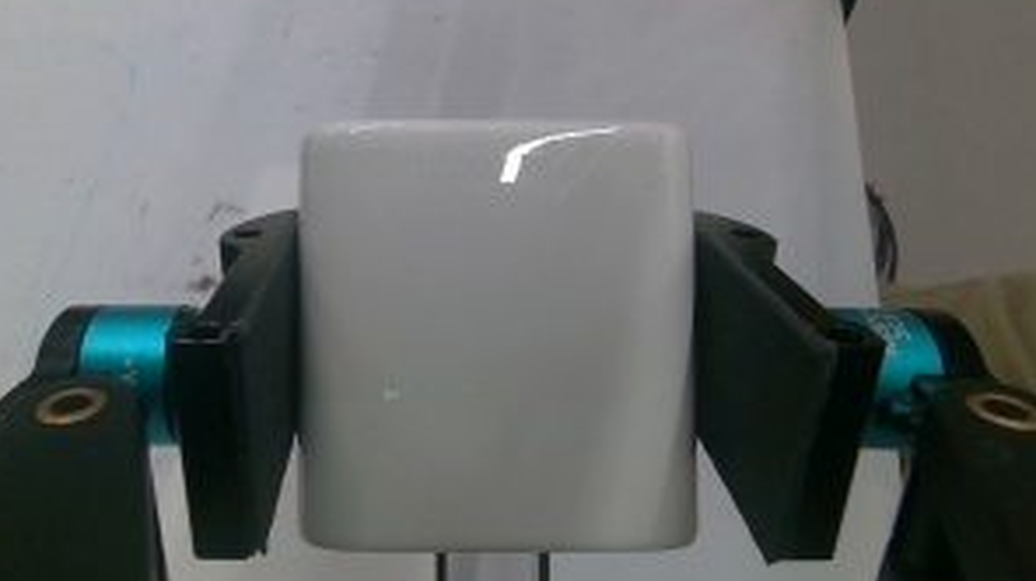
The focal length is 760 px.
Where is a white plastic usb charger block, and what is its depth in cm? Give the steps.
Location: (498, 232)
Endpoints: (302, 337), (687, 337)
Size in the image = 687 - 302 = 385 px
True size ≈ 4.5 cm
Distance from the camera = focal length * true size / size in the image = 760 * 4.5 / 385 = 8.9 cm
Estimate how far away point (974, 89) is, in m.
1.025
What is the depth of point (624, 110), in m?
0.312
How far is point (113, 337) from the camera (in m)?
0.082
